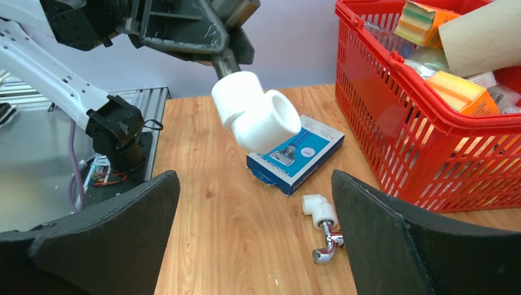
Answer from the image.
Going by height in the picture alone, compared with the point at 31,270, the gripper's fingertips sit higher.
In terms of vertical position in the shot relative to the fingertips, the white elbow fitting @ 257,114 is further up.
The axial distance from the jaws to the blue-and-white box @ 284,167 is 20.9 cm.
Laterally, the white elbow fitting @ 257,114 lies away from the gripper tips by 0.6 cm to the right.
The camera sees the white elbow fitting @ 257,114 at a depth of 16.2 cm.
